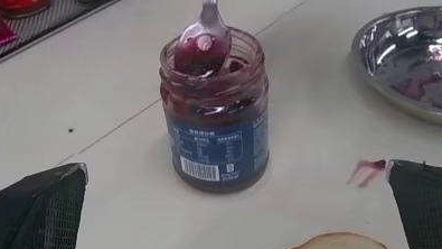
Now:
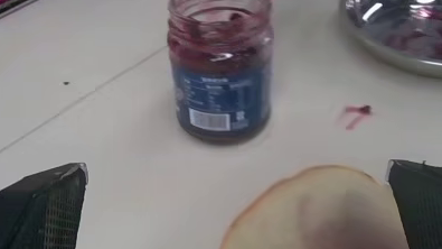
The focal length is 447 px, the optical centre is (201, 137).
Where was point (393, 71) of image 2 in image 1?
[409, 119]
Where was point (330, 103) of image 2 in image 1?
[343, 156]
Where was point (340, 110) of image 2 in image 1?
[352, 164]
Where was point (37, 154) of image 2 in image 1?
hidden
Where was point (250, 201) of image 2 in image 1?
out of view
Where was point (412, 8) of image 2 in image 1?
[429, 48]
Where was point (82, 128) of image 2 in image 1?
hidden
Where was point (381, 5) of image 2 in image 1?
[395, 46]
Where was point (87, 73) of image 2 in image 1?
[92, 120]
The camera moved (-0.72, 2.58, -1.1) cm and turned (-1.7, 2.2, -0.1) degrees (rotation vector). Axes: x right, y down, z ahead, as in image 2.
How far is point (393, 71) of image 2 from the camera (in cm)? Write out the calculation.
Same point in image 1: (409, 119)
Lens distortion: small
Without the rotation = (409, 119) rotated by (1.7, -2.2, 0.1) degrees = (389, 106)
Shift in y = 106 - 71 = 35 px
Pixels from centre = 106 - 137 = -31 px
Depth = (focal length * move down - pixels from centre * move ahead) / shift = (447 * 2.58 - (-31) * (-1.1)) / 35 = (1153.26 - 34.1) / 35 = 1119.16 / 35 = 32.0 cm
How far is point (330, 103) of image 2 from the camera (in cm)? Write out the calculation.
Same point in image 1: (343, 156)
Lens distortion: small
Without the rotation = (343, 156) rotated by (1.7, -2.2, 0.1) degrees = (324, 143)
Shift in y = 143 - 103 = 40 px
Pixels from centre = 143 - 137 = 6 px
Depth = (focal length * move down - pixels from centre * move ahead) / shift = (447 * 2.58 - 6 * (-1.1)) / 40 = (1153.26 - (-6.6)) / 40 = 1159.86 / 40 = 29.0 cm
